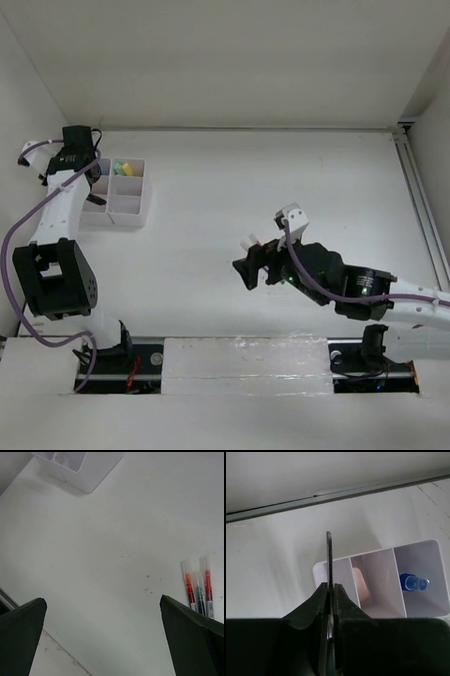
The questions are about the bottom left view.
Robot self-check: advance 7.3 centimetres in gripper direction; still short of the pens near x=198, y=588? Yes.
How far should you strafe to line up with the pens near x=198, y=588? Right by 0.161 metres.
